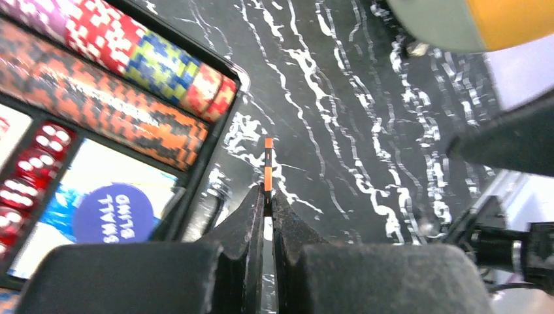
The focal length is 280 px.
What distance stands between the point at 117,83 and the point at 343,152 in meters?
0.239

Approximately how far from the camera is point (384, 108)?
1.215 ft

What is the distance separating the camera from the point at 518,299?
501mm

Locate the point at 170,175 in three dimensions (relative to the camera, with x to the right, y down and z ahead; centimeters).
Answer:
(-7.6, 1.2, 21.1)

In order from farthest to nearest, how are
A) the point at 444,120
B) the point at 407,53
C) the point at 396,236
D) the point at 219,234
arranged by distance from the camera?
the point at 444,120
the point at 407,53
the point at 396,236
the point at 219,234

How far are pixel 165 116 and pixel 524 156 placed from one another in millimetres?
209

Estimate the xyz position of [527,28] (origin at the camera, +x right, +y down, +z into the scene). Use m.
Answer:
(0.260, -0.133, 0.284)

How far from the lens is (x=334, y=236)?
31.7 centimetres

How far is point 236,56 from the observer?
0.273m

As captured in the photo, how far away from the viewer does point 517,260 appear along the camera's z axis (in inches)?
15.03

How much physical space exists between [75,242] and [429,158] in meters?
0.429

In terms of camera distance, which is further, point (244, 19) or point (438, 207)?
point (438, 207)

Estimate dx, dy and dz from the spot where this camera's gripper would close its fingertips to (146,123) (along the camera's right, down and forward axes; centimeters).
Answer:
(-8.1, -4.2, 3.8)

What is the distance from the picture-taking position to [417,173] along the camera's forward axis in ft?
1.296

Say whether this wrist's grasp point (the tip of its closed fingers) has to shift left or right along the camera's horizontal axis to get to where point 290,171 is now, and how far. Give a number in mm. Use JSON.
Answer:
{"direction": "right", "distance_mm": 22}

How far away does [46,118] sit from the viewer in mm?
178

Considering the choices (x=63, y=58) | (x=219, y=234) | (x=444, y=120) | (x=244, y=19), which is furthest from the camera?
(x=444, y=120)

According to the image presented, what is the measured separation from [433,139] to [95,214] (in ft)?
1.420

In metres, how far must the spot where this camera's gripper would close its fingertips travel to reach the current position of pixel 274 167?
0.137

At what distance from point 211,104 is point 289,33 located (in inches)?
5.78

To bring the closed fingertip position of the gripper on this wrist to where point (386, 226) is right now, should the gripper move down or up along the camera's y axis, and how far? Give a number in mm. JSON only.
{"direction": "down", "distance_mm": 67}

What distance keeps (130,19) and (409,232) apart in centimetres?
39.0

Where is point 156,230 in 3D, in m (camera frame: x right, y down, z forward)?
(-0.082, 0.050, 0.201)

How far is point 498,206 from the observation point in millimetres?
488

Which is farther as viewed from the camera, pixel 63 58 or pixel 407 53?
pixel 407 53

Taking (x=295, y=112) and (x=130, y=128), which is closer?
(x=130, y=128)

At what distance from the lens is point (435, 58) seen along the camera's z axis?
436mm
